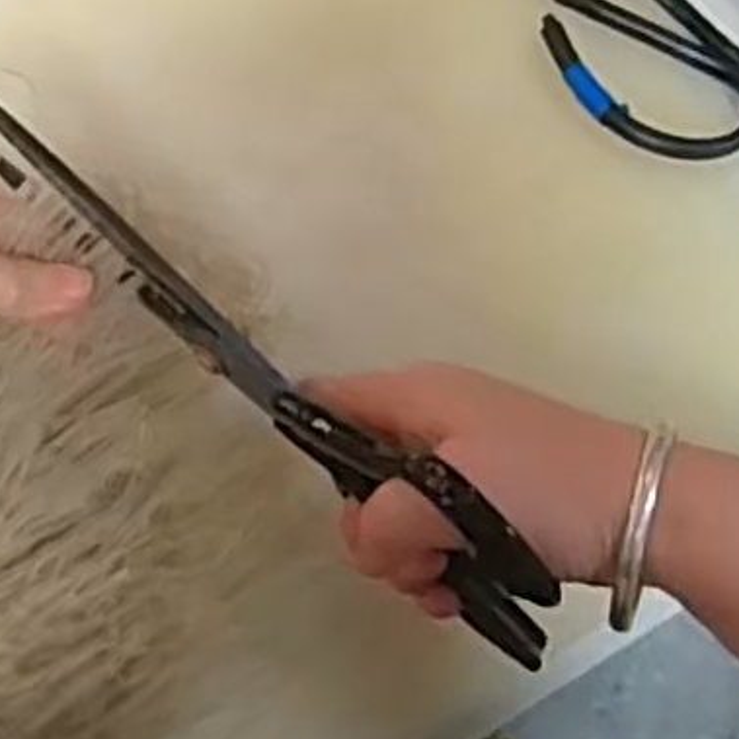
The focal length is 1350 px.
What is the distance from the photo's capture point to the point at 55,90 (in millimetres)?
526

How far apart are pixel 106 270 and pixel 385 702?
0.19m

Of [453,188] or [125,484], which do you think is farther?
[453,188]

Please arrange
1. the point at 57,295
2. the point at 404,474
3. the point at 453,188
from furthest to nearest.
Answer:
the point at 453,188, the point at 57,295, the point at 404,474

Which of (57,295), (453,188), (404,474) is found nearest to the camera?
(404,474)

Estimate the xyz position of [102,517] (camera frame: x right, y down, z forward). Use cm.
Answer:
(-9.4, 5.2, 47.5)

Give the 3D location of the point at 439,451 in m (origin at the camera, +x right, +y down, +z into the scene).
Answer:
(0.020, 0.023, 0.386)

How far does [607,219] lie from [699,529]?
0.636ft

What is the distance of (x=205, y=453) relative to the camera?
1.591 ft

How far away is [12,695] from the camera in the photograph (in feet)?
1.52

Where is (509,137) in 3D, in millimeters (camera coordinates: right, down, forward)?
(57, -94, 542)

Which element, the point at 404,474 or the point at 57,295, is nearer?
the point at 404,474

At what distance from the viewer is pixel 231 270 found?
499 millimetres

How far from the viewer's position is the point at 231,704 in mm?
492

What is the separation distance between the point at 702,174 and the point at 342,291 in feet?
0.50

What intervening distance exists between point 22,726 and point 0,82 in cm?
23.8

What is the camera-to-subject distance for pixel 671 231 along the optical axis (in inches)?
21.28

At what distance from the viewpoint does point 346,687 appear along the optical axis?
1.649ft

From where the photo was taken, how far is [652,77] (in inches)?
21.56

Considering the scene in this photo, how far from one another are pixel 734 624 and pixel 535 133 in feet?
0.77

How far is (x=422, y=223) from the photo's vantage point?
54.3 centimetres

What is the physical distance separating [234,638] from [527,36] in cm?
26.4
